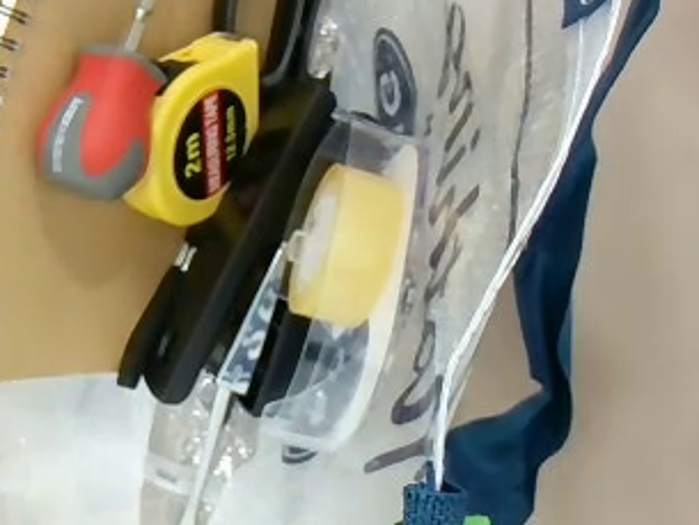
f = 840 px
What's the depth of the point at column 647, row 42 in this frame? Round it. Approx. 35 centimeters.
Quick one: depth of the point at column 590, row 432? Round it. Approx. 33 centimeters.
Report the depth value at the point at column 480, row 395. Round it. Approx. 34 centimeters.
